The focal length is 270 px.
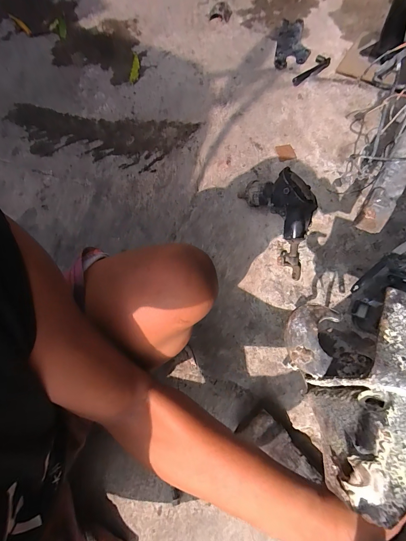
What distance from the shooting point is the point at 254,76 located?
934 mm

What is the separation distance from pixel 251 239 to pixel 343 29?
99.6 centimetres

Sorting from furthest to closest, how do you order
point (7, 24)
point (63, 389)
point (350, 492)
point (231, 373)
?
point (7, 24)
point (231, 373)
point (63, 389)
point (350, 492)

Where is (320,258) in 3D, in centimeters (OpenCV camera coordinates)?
(29.1, -3.0, 71.2)

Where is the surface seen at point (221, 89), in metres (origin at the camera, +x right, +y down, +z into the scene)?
(0.059, -0.622, 0.948)

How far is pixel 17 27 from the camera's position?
3.290ft

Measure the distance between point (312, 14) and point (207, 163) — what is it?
869 mm

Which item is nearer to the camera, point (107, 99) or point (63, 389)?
point (63, 389)

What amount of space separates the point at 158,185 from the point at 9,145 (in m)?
0.506

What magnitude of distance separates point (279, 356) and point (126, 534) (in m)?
0.469

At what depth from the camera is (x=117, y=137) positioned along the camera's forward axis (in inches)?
34.15

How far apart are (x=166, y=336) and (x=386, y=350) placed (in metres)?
0.220

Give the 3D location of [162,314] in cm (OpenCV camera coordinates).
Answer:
(-4.6, 4.9, 30.1)

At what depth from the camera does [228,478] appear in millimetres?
287

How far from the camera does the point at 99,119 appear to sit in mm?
888

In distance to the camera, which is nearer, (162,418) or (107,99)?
(162,418)

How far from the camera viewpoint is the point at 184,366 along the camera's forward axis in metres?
0.635

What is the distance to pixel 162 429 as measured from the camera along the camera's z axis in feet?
1.011

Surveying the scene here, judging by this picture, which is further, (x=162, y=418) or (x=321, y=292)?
(x=321, y=292)

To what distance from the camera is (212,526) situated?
54.1 centimetres

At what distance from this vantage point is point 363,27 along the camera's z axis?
1.089 metres

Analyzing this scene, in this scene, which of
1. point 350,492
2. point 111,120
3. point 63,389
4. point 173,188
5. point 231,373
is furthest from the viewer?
point 111,120

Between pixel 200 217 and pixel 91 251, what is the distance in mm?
417
